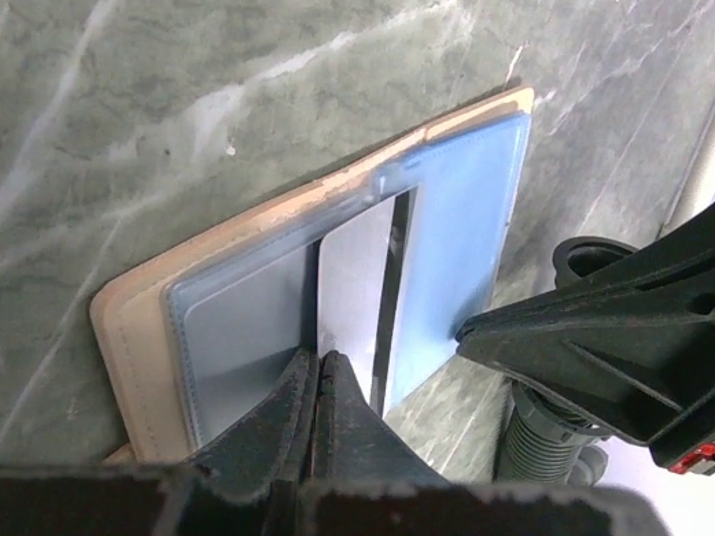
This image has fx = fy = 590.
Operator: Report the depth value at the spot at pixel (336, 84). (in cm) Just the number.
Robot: 13.3
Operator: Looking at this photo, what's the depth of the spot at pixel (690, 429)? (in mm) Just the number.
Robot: 207
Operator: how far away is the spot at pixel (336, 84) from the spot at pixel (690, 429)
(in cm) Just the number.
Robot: 17.4
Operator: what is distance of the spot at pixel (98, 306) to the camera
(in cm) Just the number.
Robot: 10.5
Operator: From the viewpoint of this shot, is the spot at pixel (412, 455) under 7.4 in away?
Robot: Yes.
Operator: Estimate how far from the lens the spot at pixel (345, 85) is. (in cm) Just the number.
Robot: 13.6
